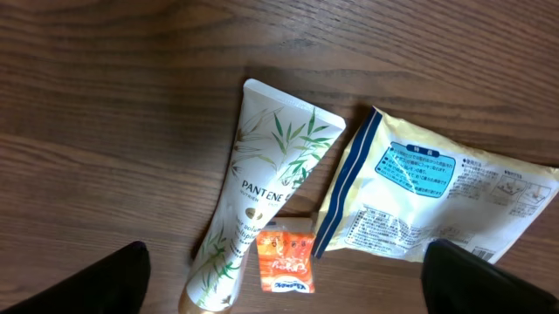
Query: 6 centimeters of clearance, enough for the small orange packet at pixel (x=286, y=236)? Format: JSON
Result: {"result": true}
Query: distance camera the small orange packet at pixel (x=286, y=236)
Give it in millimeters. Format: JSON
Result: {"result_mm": 241}
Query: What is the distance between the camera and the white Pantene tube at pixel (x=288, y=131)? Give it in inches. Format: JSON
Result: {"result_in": 7.7}
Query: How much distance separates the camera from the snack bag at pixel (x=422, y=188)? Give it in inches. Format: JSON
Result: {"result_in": 8.7}
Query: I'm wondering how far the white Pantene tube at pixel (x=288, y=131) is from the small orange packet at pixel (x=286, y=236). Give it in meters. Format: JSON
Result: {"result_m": 0.097}
